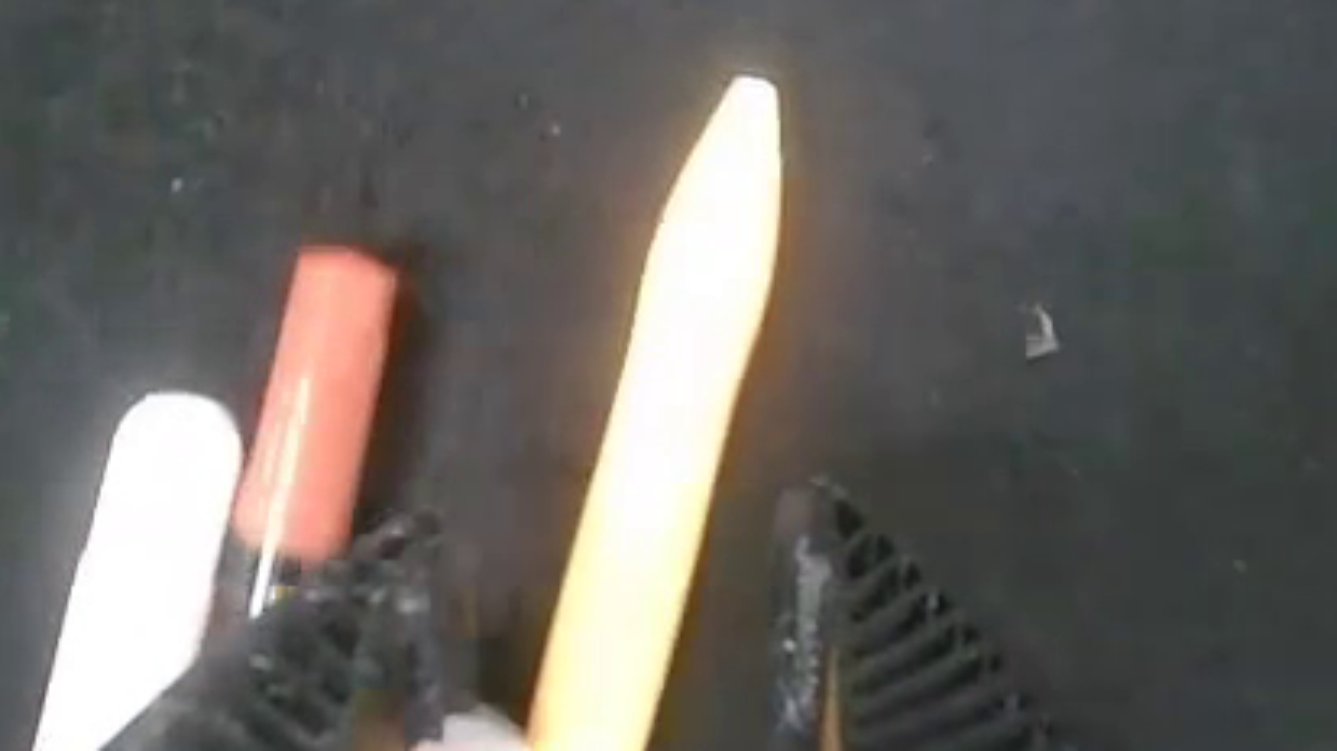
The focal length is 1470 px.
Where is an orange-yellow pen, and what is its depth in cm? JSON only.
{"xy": [678, 347], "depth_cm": 13.0}
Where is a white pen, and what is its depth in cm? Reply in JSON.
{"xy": [131, 590], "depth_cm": 12.5}
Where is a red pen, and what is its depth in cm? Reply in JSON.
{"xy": [315, 415], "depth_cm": 12.5}
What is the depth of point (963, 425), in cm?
14.0
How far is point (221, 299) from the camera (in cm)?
13.2
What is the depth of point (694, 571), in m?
0.140
